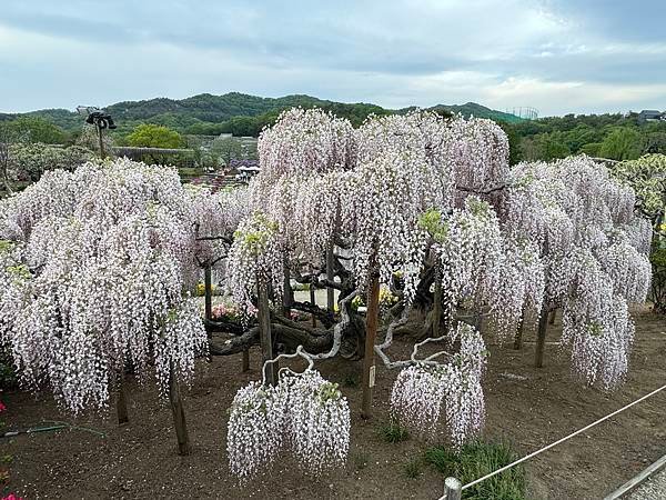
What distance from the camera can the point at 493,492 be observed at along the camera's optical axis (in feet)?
13.5

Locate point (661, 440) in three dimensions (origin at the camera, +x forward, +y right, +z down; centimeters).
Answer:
(545, 368, 214)

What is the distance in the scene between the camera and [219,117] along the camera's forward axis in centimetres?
7862

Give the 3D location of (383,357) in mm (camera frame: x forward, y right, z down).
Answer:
(5051, 525, 1114)

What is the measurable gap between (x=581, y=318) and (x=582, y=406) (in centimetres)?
110

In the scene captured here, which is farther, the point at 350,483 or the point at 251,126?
the point at 251,126

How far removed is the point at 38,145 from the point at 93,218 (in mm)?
23767

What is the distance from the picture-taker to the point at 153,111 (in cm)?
7775

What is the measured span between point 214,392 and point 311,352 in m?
1.29

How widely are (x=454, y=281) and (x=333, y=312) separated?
2771mm

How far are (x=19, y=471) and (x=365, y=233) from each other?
12.8 feet

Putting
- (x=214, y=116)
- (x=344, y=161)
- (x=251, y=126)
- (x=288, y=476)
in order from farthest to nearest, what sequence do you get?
1. (x=214, y=116)
2. (x=251, y=126)
3. (x=344, y=161)
4. (x=288, y=476)

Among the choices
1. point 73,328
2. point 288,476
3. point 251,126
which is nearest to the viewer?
point 73,328

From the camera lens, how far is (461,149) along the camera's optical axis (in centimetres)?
597

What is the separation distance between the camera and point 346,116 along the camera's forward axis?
6586 millimetres

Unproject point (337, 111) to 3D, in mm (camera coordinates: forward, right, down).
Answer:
(6723, 69, -1913)

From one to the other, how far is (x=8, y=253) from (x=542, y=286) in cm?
554

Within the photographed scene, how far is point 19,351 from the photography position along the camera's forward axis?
3.96m

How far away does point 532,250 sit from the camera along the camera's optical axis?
5367 mm

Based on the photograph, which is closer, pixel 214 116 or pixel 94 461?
pixel 94 461

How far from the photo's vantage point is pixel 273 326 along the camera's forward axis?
5969mm

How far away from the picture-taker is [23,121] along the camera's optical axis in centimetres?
4016

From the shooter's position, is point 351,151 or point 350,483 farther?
point 351,151
